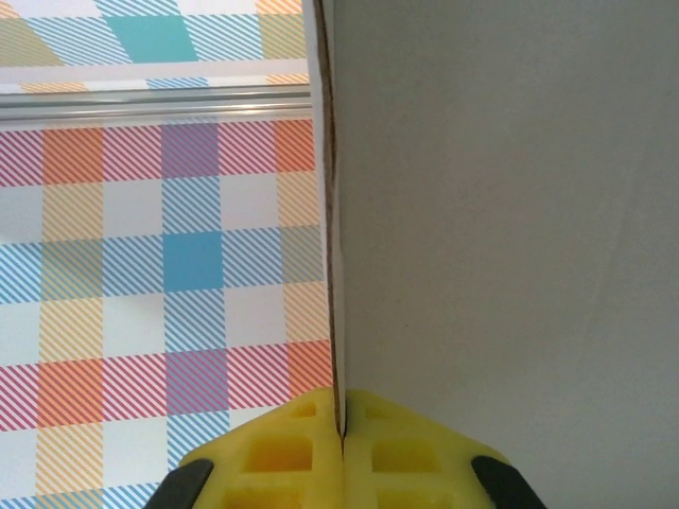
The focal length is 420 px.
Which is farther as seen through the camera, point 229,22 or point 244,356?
point 244,356

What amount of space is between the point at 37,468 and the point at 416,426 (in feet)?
2.283

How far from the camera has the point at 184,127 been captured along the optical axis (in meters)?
0.649

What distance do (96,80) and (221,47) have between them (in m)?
0.200

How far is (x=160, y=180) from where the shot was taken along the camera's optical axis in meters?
0.634

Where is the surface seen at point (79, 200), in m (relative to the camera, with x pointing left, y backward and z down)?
(0.383, -0.620, -0.083)

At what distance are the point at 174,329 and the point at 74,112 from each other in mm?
358

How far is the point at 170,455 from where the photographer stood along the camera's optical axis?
578mm

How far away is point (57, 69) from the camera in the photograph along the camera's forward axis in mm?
561

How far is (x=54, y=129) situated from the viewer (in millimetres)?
632

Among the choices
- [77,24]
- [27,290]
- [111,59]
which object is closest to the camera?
[77,24]

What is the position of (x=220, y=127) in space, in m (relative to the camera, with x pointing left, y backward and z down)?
(0.180, -0.653, -0.202)

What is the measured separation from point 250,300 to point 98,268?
0.229m

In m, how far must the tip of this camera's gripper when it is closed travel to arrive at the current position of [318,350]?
0.532

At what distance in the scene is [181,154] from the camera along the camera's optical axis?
0.643 metres

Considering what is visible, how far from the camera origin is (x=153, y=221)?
0.625 meters

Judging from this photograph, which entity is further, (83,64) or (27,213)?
(27,213)

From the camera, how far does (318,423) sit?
0.075 m

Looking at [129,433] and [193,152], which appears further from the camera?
[193,152]

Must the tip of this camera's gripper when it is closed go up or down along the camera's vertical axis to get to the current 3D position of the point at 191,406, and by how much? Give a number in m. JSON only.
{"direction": "down", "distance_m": 0.179}

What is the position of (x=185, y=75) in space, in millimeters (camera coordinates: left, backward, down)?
(215, -597, -260)

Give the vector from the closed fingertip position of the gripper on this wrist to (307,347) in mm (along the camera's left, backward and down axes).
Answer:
(42, -521, 99)

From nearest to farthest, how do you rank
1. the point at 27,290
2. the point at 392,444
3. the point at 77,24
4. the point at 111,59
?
1. the point at 392,444
2. the point at 77,24
3. the point at 111,59
4. the point at 27,290

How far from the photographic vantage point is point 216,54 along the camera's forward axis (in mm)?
557

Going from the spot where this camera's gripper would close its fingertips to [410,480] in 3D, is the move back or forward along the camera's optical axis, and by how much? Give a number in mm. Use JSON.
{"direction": "back", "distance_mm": 33}

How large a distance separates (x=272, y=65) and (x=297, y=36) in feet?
0.232

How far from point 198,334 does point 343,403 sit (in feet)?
1.869
